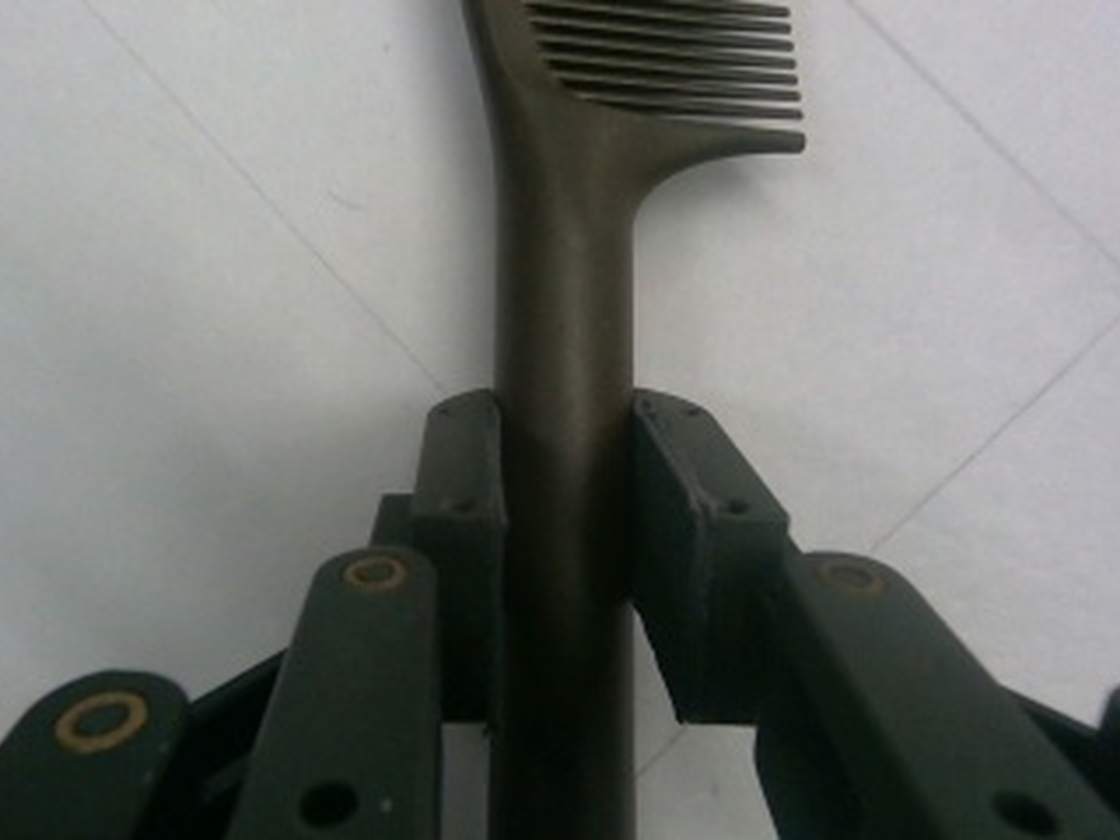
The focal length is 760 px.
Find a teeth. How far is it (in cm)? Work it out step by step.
Pixel: (670, 54)
Edges: (547, 64), (796, 64)
Size in the image = 796 − 547 = 249 px
Real size ≈ 3.2 cm
Depth = focal length × real size / size in the image = 760 × 3.2 / 249 = 9.8 cm
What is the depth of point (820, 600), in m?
0.066
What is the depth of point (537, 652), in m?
0.084
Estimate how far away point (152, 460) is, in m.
0.120
